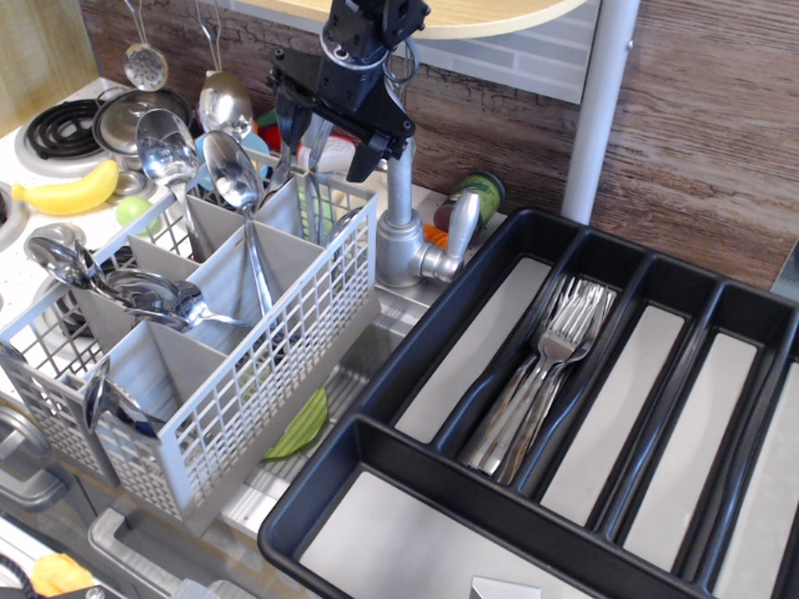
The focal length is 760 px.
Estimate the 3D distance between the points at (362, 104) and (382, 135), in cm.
2.3
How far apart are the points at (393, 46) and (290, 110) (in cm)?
9.6
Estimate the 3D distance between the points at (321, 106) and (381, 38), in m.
0.082
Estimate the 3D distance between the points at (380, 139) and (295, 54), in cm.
7.5
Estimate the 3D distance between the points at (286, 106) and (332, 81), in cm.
4.8
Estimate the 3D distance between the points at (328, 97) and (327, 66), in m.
0.025
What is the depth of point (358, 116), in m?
0.473
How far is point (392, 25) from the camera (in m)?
0.404
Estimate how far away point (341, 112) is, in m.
0.492
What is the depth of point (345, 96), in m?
0.463
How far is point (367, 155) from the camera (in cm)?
49.4
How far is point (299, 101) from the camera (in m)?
0.489
